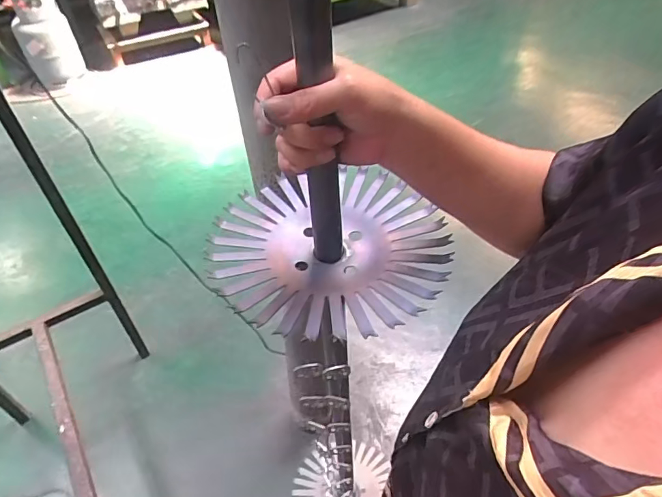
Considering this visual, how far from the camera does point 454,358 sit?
33.9 cm

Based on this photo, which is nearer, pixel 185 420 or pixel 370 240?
pixel 370 240

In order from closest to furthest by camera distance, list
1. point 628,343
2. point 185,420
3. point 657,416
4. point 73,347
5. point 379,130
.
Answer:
point 657,416 < point 628,343 < point 379,130 < point 185,420 < point 73,347

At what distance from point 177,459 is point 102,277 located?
0.55m

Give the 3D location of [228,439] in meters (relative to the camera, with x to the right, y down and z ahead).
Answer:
(-0.299, 0.558, 1.352)

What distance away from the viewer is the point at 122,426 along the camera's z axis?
57.54 inches

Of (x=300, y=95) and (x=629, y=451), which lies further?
(x=300, y=95)

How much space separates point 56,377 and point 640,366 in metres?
1.26

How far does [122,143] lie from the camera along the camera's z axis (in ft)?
8.42

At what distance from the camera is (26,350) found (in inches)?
58.10

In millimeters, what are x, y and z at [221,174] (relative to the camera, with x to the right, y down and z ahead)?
(-530, -358, 2236)

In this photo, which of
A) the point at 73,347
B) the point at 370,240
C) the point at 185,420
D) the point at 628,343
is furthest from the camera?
the point at 73,347

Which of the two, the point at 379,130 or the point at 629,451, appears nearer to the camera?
the point at 629,451

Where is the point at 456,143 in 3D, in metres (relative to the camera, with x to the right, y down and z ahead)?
(0.096, -0.080, 0.352)

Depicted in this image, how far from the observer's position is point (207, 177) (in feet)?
7.24

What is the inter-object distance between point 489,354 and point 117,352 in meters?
1.57

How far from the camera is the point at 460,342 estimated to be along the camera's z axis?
346 millimetres

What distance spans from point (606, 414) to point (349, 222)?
26.6 centimetres

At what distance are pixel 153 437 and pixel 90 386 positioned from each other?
0.33 metres

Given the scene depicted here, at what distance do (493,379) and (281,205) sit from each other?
0.26m

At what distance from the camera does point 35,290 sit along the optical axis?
1904 mm

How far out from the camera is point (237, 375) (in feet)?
4.76

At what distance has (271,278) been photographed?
0.39 metres
